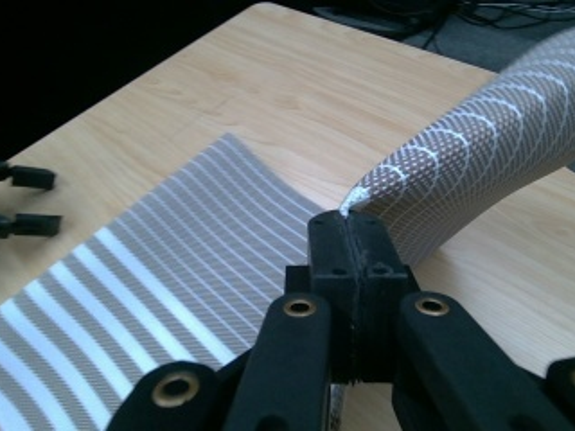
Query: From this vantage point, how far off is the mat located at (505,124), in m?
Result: roughly 0.135 m
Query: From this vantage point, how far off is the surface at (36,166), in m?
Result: roughly 0.500 m
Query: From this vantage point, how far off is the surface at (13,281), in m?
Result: roughly 0.397 m
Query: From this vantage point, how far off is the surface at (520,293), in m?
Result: roughly 0.299 m
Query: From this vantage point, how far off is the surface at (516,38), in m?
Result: roughly 1.578 m
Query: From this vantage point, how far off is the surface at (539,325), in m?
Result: roughly 0.282 m
